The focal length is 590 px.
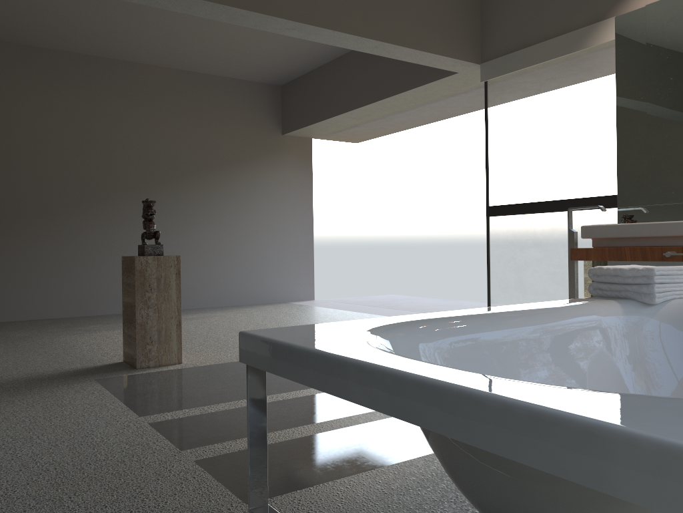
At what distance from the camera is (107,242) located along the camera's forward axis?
6.91 m

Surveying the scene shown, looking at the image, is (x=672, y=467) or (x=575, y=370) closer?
(x=672, y=467)

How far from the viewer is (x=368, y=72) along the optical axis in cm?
653

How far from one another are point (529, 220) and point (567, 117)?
1.31 m

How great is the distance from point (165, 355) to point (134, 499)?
209cm

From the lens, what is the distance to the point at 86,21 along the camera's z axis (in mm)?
5834

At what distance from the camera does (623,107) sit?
4.08 meters

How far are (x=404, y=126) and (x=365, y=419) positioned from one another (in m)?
5.78

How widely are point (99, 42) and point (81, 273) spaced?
256 centimetres

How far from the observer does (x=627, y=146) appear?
13.3 feet

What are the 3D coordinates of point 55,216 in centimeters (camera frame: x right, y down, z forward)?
(-319, -38, 660)

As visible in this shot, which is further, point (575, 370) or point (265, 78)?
point (265, 78)

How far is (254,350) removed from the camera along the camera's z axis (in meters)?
1.52

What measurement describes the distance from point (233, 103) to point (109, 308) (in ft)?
9.98

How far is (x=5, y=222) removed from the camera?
633cm

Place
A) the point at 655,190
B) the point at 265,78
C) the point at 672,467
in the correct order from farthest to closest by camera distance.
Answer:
the point at 265,78, the point at 655,190, the point at 672,467

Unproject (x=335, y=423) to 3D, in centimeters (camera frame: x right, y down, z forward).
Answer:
(-2, 72, 246)

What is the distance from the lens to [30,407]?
2.78 metres

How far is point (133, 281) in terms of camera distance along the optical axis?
12.1ft

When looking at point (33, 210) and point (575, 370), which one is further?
point (33, 210)

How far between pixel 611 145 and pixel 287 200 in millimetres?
4145

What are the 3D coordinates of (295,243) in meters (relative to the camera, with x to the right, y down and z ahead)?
(-0.64, -0.10, 8.32)

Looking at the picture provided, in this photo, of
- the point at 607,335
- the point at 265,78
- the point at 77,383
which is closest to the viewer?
the point at 607,335
